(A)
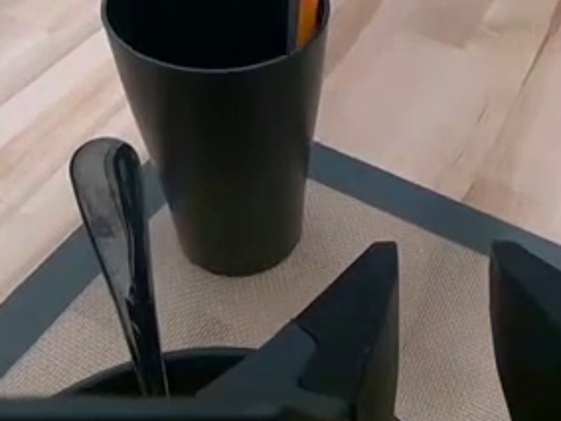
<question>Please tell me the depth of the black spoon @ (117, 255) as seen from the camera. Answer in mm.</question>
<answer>197 mm.</answer>
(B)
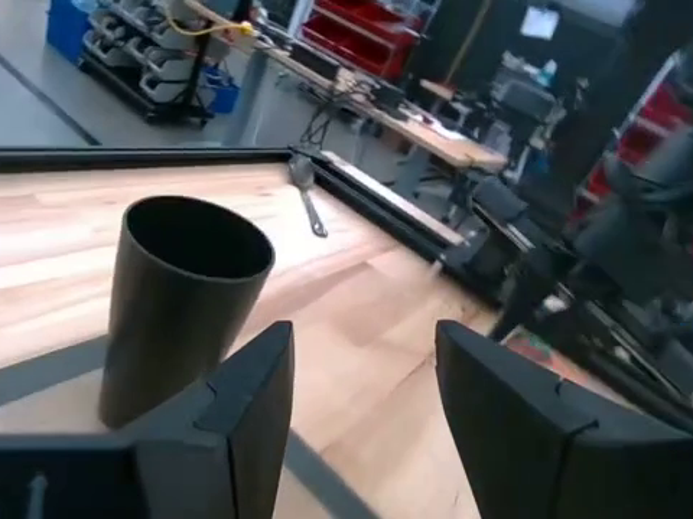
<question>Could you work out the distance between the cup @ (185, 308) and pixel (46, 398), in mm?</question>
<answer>128 mm.</answer>
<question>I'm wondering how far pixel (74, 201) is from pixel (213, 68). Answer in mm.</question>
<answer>3360 mm.</answer>
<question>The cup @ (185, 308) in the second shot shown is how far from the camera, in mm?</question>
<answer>215 mm.</answer>
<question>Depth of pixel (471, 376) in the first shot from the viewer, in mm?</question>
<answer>277 mm.</answer>
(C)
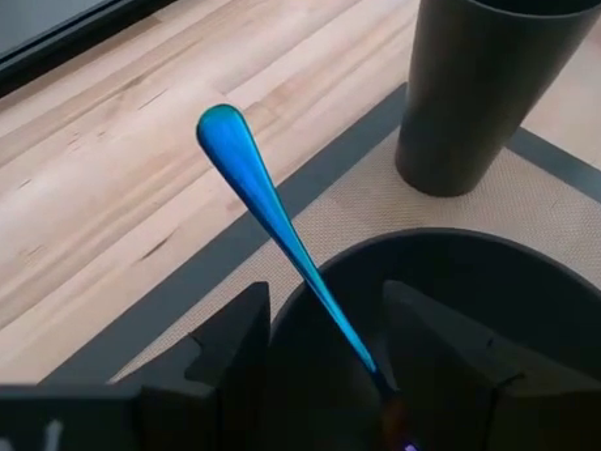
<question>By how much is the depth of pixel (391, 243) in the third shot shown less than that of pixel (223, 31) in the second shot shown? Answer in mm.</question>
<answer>2426 mm.</answer>
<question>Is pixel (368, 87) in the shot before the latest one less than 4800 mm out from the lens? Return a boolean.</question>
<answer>True</answer>
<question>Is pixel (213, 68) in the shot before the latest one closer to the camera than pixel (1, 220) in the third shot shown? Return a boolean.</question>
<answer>False</answer>
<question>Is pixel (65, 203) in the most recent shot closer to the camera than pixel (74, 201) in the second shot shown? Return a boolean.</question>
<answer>True</answer>
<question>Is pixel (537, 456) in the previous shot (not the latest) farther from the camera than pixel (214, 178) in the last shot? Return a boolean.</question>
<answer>False</answer>
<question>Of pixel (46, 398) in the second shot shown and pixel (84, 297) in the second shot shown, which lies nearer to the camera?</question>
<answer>Pixel (46, 398) in the second shot shown.</answer>
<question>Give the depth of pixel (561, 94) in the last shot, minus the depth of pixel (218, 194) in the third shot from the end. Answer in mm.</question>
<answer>74 mm.</answer>
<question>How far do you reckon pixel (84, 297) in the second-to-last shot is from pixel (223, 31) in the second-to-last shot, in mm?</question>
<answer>2668 mm.</answer>
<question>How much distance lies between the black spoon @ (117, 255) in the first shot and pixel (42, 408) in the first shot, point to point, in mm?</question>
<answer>162 mm.</answer>
